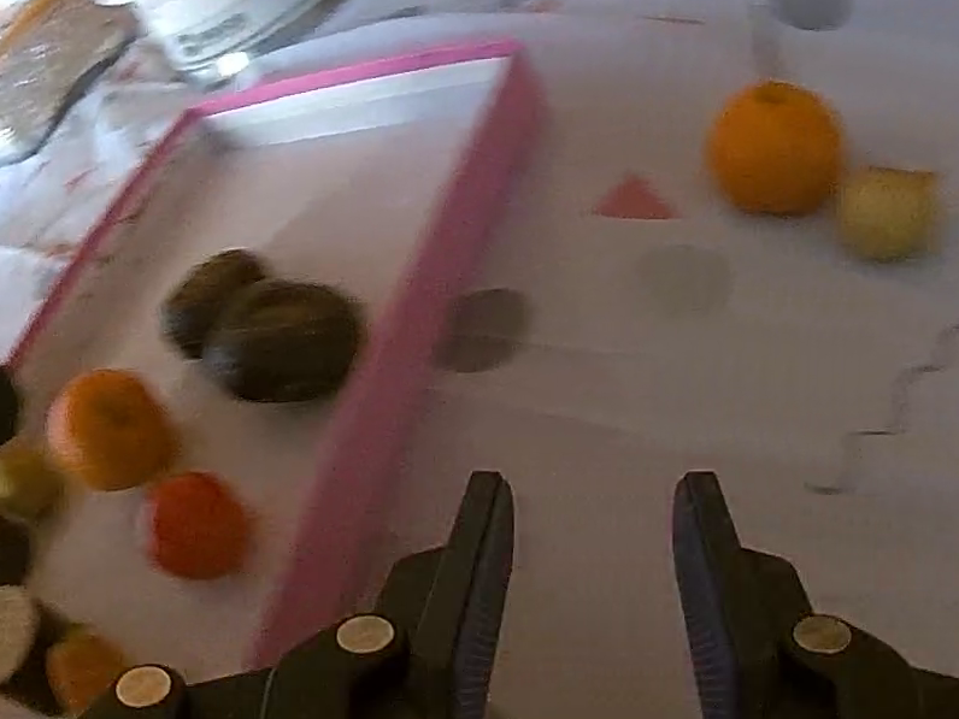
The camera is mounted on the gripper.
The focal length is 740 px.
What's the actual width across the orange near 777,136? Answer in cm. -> 3.9cm
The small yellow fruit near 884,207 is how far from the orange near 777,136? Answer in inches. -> 1.4in
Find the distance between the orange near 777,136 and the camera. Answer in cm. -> 19.8cm
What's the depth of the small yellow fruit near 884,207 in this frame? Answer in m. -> 0.186m
